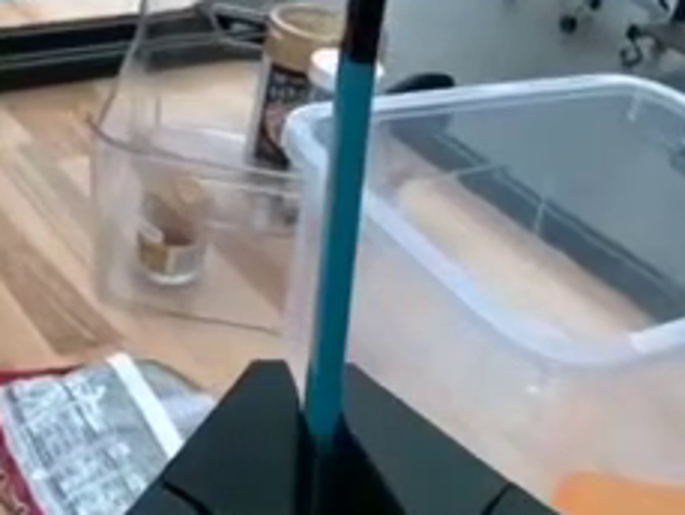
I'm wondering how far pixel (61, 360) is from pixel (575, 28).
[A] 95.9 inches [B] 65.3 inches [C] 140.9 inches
C
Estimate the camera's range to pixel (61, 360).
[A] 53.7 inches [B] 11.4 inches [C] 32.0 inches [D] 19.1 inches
D
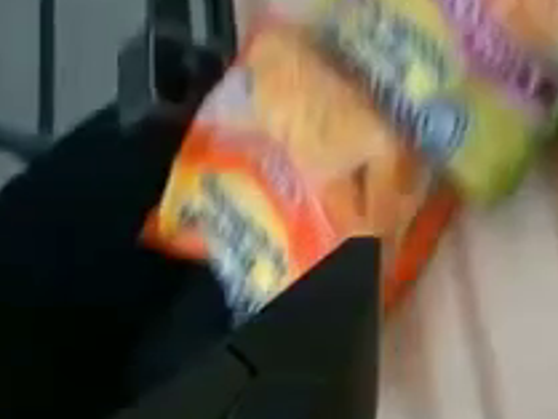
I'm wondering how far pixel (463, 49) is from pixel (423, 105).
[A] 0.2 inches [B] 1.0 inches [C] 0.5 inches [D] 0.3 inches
B
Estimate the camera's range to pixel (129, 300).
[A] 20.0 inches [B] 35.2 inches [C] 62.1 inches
B
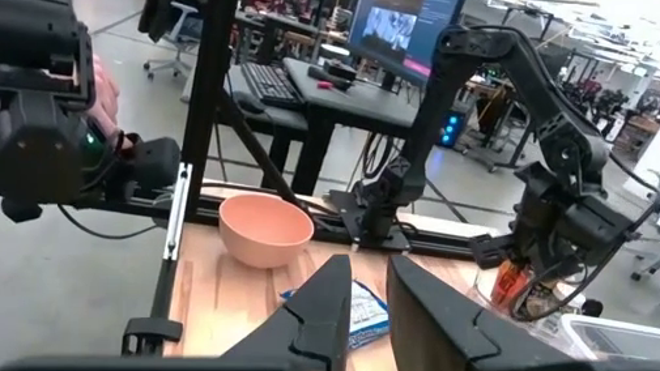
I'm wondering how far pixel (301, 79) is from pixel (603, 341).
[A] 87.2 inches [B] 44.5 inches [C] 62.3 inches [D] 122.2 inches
B
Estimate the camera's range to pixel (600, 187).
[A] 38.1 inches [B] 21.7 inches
B
